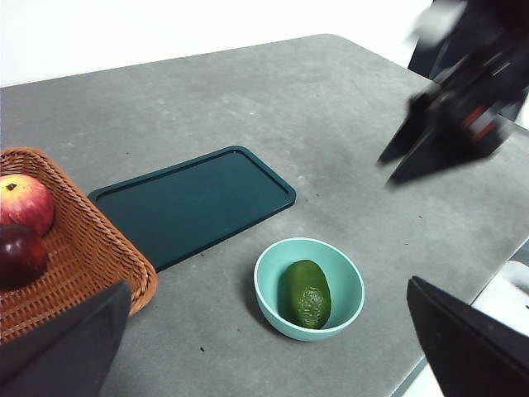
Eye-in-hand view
How far is it from the fingertips to the red-orange fruit near x=23, y=203? -> Looks like 15.1 inches.
How far are the tips of the gripper jaws from the dark maroon fruit near x=18, y=255? -> I estimate 13.7 inches.
